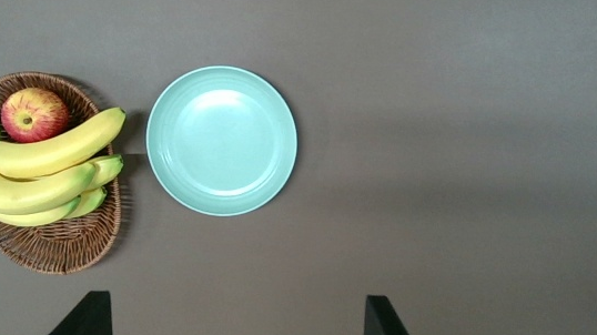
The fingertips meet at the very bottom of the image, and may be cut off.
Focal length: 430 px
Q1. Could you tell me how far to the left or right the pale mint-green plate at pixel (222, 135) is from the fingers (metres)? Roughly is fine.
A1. 0.05 meters to the left

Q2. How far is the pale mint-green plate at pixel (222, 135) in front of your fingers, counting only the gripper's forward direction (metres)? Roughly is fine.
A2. 0.42 meters

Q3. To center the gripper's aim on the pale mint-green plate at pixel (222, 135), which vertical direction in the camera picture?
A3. up

